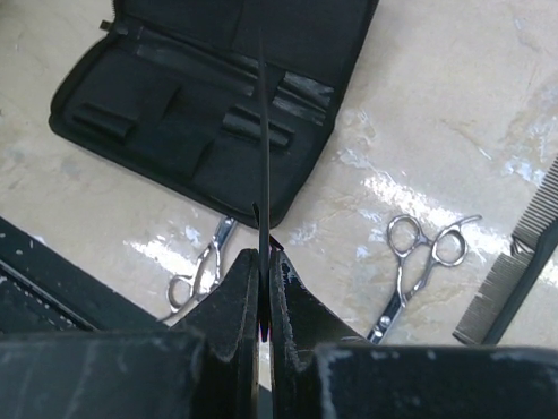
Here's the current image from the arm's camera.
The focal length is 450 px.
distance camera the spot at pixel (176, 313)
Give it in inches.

Roughly 13.8 in.

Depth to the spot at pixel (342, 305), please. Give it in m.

About 0.327 m.

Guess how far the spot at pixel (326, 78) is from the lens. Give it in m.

The depth is 0.343 m.

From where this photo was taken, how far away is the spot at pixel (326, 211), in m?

0.336 m.

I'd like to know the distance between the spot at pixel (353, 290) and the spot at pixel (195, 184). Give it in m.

Around 0.141 m.

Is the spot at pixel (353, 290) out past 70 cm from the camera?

no

